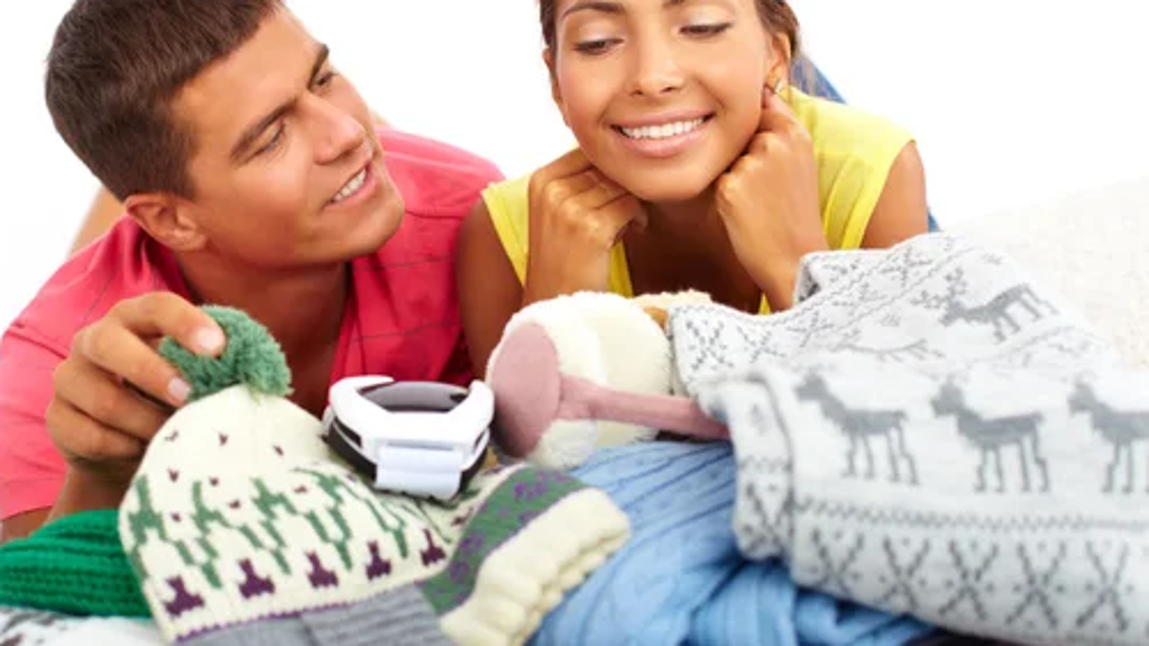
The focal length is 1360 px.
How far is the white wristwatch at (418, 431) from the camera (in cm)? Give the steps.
Edge pixels: (322, 421), (492, 421)
True span: about 7.2 cm
Span in pixels = 492 - 322 = 170 px
Distance from the camera = focal length * true span / span in pixels = 1360 * 7.2 / 170 = 57.6 cm
